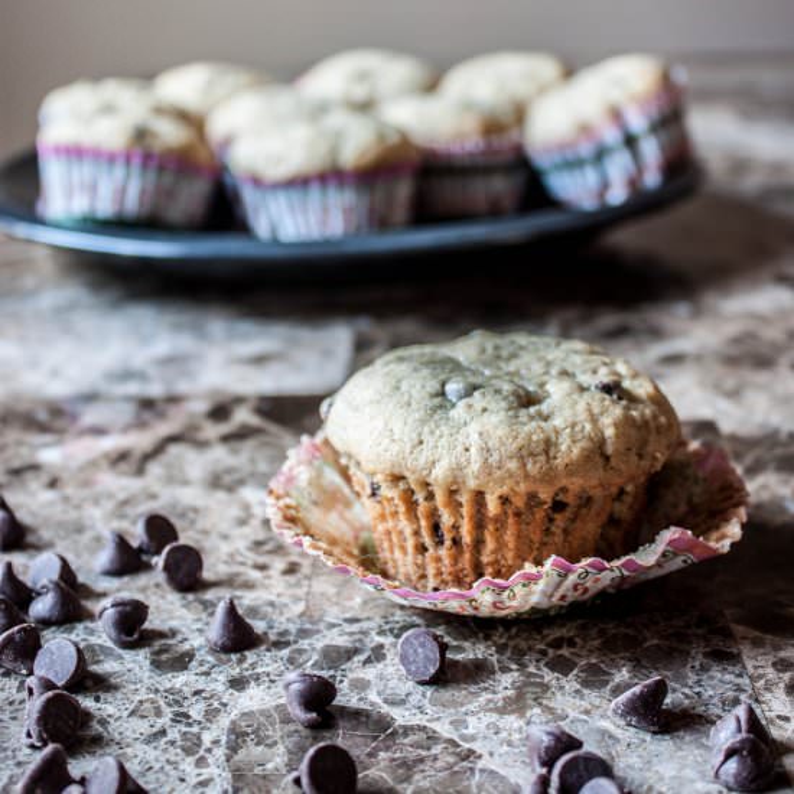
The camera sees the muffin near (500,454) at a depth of 375 millimeters.
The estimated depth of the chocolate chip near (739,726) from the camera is 342 millimeters.
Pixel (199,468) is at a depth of 466 millimeters.
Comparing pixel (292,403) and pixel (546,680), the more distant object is pixel (292,403).
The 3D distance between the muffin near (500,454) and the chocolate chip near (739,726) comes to 71 millimeters.
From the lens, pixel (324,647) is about 384 millimeters away.
